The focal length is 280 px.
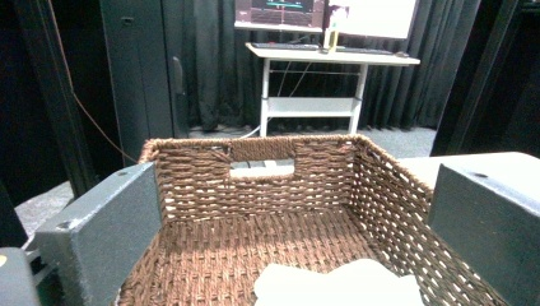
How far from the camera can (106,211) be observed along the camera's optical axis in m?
0.066

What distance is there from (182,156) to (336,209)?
225 millimetres

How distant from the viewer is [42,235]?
55 millimetres

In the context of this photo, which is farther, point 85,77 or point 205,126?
point 205,126

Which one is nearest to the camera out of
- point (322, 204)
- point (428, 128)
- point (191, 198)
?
point (191, 198)

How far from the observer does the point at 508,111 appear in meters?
1.514

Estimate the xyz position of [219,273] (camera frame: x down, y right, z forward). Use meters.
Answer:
(0.127, -0.053, 0.292)

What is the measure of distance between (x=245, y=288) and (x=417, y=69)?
2.738m

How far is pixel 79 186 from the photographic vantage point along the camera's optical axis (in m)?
1.257

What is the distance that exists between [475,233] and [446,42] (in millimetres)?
2972

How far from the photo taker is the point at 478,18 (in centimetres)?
139.0

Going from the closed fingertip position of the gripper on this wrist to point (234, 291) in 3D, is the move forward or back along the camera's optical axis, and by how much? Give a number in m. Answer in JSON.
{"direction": "forward", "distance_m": 0.166}

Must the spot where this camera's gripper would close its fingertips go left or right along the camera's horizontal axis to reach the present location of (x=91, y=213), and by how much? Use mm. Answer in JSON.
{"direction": "left", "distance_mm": 45}

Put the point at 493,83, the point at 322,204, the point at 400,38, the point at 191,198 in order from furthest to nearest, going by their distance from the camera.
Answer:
1. the point at 400,38
2. the point at 493,83
3. the point at 322,204
4. the point at 191,198

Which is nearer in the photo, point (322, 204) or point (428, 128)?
point (322, 204)

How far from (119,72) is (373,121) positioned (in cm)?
215.4

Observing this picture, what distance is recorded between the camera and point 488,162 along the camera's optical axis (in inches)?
23.58

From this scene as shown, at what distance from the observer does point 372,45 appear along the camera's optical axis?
212.9 cm

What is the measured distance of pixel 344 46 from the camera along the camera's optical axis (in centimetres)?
206.5

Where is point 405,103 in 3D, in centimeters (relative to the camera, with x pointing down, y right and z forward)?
(-47.3, 130.2, 264.8)

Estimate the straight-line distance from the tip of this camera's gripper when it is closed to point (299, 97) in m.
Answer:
2.247

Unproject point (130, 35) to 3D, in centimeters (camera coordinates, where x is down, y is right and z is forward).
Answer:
(-54.3, -64.3, 126.4)

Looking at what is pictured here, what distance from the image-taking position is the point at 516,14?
129.1cm

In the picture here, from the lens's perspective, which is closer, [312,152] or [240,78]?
[312,152]

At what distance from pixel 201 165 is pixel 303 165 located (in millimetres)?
126

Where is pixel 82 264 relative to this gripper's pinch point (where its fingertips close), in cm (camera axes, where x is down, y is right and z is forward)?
(2.8, -4.4, -5.0)

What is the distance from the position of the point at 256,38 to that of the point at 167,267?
2014mm
